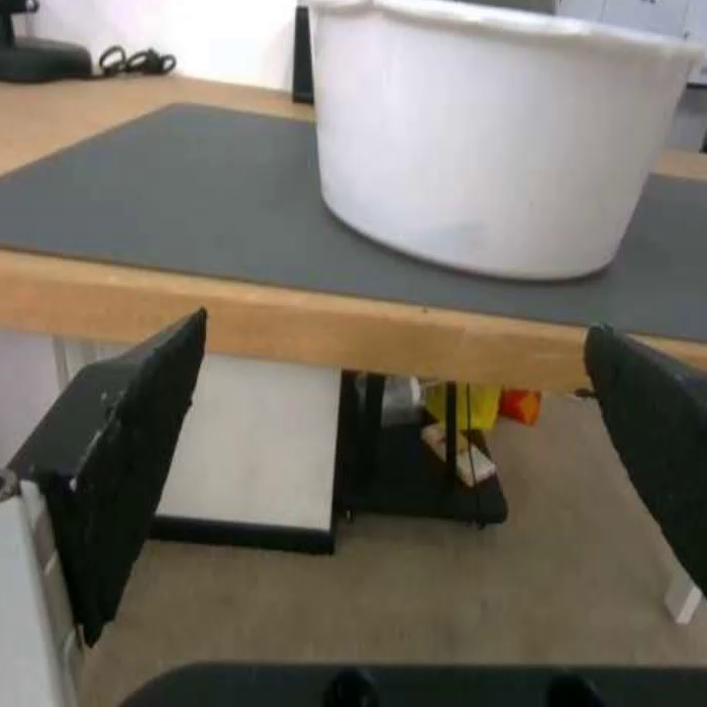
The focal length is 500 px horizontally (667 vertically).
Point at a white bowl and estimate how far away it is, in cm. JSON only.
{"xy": [494, 137], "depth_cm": 23.7}
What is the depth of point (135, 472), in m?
0.09
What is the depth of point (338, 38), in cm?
25.0
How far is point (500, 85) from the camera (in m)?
0.23
